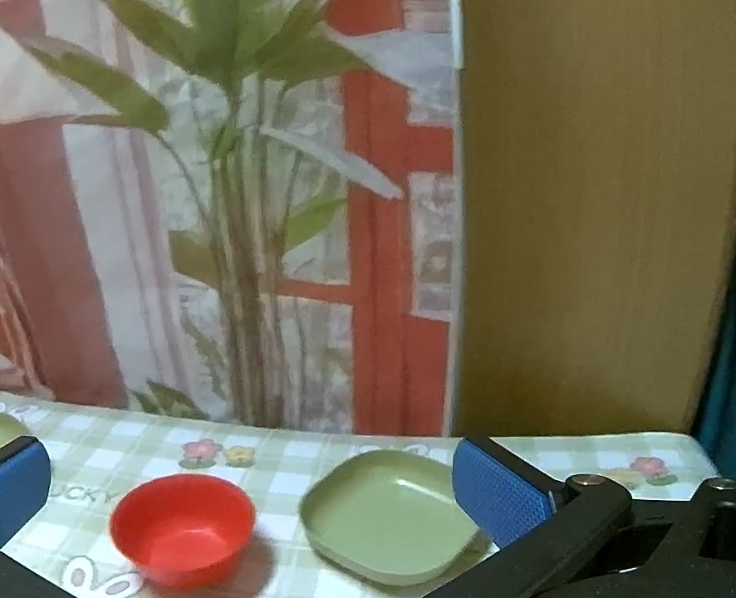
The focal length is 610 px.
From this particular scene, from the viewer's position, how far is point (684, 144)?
54.7 centimetres

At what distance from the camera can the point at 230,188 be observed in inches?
23.26

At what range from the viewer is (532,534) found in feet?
0.259

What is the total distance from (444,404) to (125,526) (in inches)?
14.11

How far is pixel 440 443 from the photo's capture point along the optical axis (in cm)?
65.1

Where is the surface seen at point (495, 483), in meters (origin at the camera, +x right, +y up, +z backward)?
(0.025, -0.035, -0.114)

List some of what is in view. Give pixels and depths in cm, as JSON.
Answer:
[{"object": "green plate", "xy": [389, 517], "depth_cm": 52.9}, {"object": "red bowl", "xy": [185, 529], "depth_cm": 49.3}, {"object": "wooden panel", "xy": [596, 89], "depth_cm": 55.1}]

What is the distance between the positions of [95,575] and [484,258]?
0.468 m

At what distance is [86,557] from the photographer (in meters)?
0.462

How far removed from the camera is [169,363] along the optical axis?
69.8 centimetres

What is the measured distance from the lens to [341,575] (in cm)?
46.9

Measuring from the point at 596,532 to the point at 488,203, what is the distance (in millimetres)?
547

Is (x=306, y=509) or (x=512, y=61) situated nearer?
(x=306, y=509)

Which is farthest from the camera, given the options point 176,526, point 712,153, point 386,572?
point 712,153

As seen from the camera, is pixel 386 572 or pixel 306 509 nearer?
pixel 386 572

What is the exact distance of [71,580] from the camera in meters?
0.436

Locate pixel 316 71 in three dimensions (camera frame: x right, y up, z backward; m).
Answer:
(-0.042, 0.206, -0.542)

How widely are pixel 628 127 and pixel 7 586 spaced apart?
0.614m
